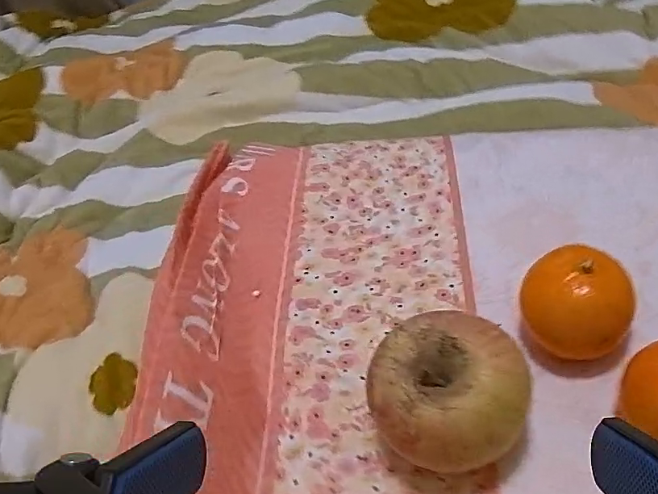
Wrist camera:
(1) To get the apple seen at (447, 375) out of the picture by the longest sideways route, do I slide it left or right?
Solution: left
(2) If the camera wanted to lean toward the apple, which way would it lean, right or left?
Solution: right
